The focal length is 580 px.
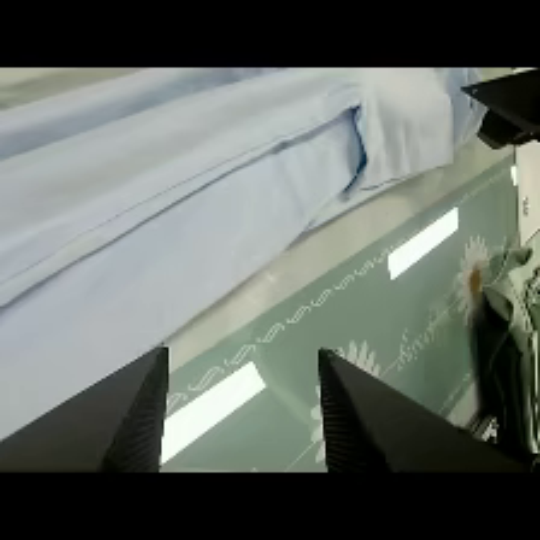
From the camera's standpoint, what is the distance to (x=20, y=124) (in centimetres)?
25.8

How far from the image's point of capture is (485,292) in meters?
0.74

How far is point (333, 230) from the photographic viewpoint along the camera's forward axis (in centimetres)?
46.2

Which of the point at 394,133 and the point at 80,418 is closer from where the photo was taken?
the point at 80,418

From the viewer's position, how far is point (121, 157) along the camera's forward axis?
301 millimetres

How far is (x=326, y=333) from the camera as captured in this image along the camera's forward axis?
0.47 metres

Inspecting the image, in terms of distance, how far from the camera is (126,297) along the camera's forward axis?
1.026 ft

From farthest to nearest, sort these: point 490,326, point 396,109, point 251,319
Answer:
point 490,326 > point 396,109 > point 251,319

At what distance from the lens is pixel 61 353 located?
286 mm

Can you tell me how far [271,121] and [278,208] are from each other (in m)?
0.06

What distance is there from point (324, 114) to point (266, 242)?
0.369 feet

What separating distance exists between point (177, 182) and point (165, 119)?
3.5 cm

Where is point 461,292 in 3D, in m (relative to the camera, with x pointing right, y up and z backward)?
(0.251, -0.016, -0.692)

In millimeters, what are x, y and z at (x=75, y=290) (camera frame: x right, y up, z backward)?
(-87, -6, -288)

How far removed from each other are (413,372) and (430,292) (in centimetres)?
8.8

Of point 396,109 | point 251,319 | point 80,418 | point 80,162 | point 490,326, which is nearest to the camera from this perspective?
point 80,418

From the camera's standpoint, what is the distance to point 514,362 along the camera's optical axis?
0.75 m

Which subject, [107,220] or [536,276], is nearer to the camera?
[107,220]

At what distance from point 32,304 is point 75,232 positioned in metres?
0.04

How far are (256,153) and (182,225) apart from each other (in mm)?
80

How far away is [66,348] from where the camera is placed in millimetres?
288

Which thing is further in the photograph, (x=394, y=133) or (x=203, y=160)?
(x=394, y=133)

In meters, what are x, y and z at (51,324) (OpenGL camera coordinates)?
(-0.097, -0.022, -0.281)
